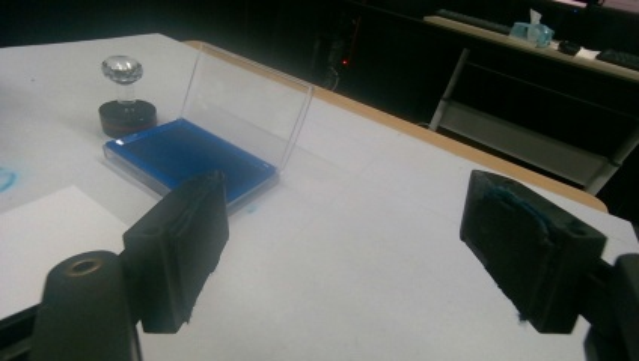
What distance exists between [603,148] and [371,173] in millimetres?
1558

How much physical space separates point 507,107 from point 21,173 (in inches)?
67.53

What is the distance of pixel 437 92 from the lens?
1.650m

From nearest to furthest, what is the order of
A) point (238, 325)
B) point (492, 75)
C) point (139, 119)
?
1. point (238, 325)
2. point (139, 119)
3. point (492, 75)

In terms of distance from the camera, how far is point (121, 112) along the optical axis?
12.81 inches

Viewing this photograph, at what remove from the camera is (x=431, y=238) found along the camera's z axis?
0.289 meters

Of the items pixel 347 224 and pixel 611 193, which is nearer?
pixel 347 224

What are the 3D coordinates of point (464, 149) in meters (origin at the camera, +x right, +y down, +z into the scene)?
(0.220, -0.046, 0.494)

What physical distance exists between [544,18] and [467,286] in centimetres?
145.4

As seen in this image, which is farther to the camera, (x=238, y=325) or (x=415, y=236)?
(x=415, y=236)

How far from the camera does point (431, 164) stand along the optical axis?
40.3 centimetres

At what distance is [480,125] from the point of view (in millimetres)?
1614

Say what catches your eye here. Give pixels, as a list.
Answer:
- clear crystal knob (124,95)

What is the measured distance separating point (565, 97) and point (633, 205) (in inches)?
24.33

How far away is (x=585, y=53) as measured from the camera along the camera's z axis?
1196 mm

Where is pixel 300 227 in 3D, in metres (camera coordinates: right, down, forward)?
(-0.015, 0.040, 0.271)

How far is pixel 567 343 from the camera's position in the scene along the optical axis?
224 millimetres

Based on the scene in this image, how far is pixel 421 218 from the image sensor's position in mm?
311
